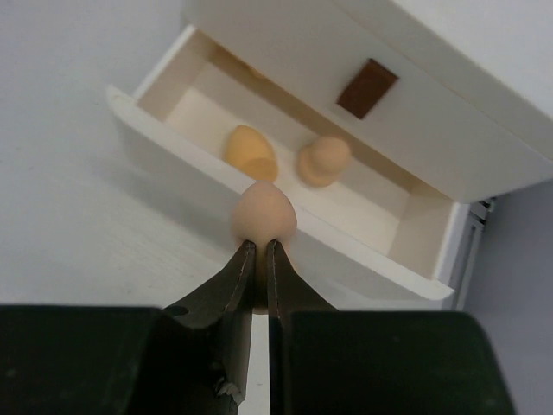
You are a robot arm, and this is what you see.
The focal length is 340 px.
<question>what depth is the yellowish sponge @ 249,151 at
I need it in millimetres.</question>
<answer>I'd estimate 258 mm.</answer>
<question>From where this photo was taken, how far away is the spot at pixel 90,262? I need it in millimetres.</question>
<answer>Depth: 308 mm.</answer>
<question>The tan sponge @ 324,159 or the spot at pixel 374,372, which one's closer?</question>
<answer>The spot at pixel 374,372 is the nearer one.</answer>
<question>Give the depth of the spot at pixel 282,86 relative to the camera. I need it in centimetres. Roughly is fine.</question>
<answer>Roughly 23 cm.</answer>
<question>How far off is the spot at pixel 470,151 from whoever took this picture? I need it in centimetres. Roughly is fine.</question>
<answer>Maybe 21 cm.</answer>
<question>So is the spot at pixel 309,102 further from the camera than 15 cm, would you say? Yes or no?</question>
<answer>Yes</answer>
